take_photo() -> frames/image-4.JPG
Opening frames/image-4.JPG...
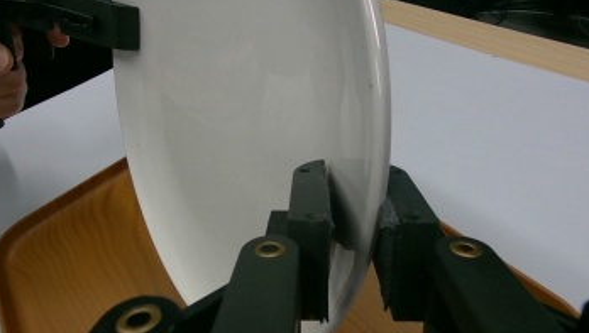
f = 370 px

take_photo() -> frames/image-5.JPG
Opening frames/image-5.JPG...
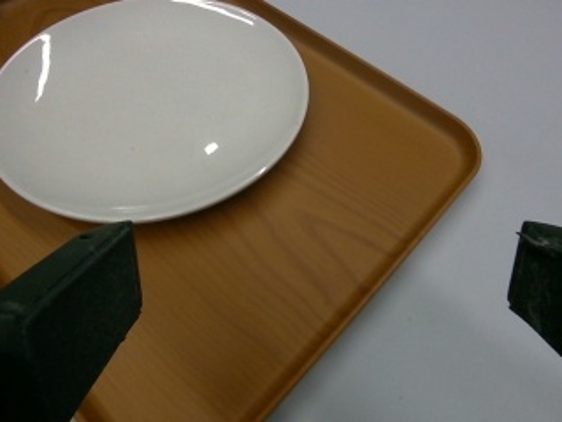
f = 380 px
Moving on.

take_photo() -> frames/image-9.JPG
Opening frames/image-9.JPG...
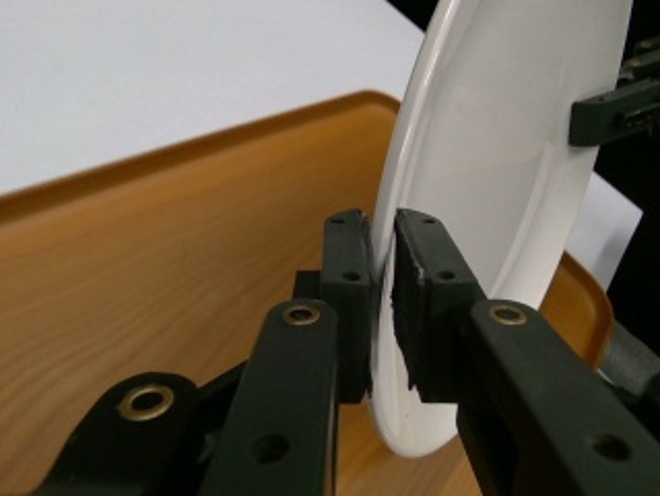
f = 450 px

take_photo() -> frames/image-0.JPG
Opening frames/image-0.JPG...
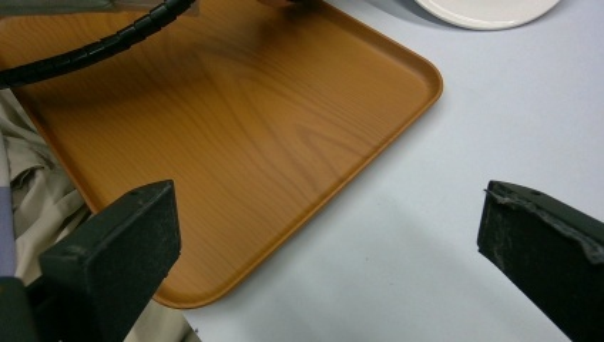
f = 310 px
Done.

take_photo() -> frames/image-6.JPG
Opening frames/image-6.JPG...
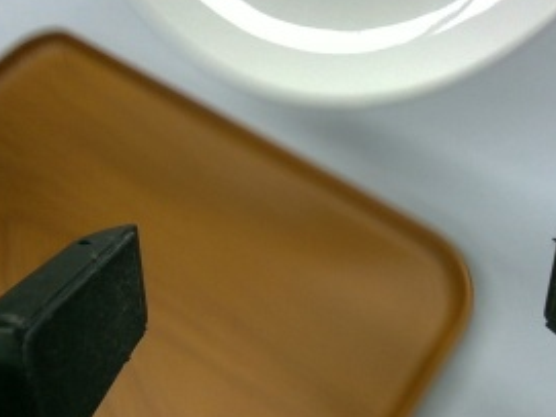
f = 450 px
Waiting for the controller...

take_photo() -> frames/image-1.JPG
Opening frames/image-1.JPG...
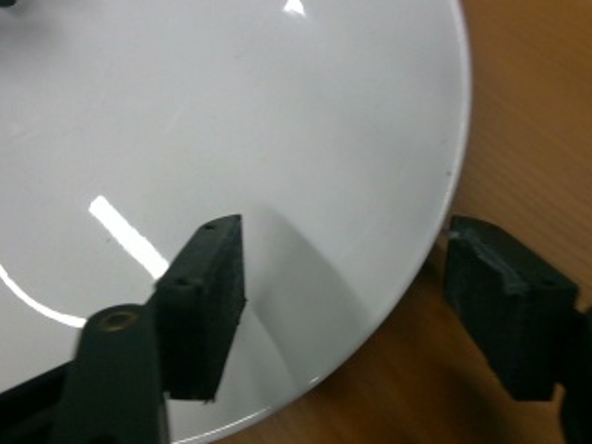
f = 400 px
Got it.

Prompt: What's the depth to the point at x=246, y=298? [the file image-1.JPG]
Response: 9.7 cm.

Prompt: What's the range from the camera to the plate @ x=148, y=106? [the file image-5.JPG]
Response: 26.4 cm.

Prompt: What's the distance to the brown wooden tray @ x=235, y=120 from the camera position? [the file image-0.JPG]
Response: 24.6 cm.

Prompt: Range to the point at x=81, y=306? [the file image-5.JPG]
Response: 6.9 cm.

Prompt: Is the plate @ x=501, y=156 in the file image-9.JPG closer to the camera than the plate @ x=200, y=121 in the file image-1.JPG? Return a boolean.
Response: False

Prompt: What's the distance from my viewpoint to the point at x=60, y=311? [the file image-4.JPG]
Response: 27.9 cm.

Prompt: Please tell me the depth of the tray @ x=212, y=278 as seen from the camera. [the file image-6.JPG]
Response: 22.6 cm.

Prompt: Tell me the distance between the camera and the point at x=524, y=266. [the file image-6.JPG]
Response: 19.1 cm.

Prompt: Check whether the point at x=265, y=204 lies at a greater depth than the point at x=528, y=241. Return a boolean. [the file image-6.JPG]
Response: True

